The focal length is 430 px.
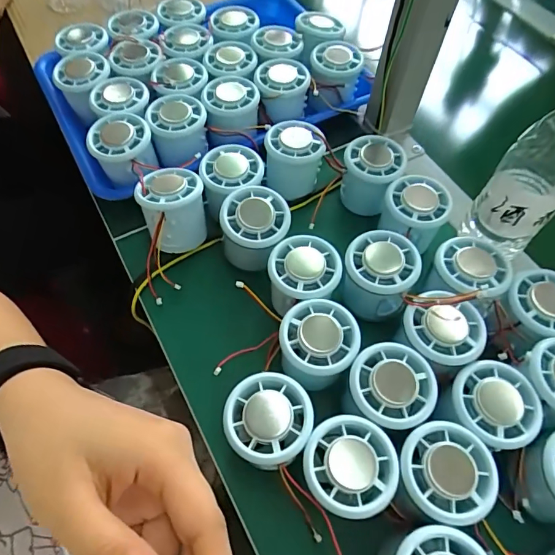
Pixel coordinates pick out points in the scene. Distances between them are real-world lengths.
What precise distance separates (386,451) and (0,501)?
246 mm

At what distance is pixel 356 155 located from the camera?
0.396 m

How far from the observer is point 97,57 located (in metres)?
0.446

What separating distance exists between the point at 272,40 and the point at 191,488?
17.10 inches

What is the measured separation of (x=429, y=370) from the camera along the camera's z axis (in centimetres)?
29.4

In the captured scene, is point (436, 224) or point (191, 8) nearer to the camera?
point (436, 224)

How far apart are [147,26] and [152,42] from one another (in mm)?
53

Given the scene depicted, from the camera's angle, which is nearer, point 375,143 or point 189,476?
point 189,476

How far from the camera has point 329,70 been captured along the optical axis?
442 mm

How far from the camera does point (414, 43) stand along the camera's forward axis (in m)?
0.364

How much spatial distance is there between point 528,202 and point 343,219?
0.552ft

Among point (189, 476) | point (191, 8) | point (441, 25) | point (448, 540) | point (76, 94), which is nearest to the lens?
point (189, 476)

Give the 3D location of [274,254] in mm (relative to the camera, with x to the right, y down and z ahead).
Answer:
(-2, -19, 349)

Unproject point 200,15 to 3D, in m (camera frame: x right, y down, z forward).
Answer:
(-0.089, -0.302, 0.498)

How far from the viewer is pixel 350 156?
1.291 feet

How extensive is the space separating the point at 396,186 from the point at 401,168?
24 mm

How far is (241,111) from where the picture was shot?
41.4 centimetres

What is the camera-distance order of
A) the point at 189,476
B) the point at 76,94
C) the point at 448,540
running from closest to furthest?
the point at 189,476
the point at 448,540
the point at 76,94

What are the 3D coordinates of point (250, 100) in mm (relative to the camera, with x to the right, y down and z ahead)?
(-26, -170, 417)

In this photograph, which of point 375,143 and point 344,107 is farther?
point 344,107

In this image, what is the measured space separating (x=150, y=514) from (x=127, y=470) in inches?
1.49

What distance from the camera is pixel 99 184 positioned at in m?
0.406

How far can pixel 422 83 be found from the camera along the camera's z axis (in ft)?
1.398
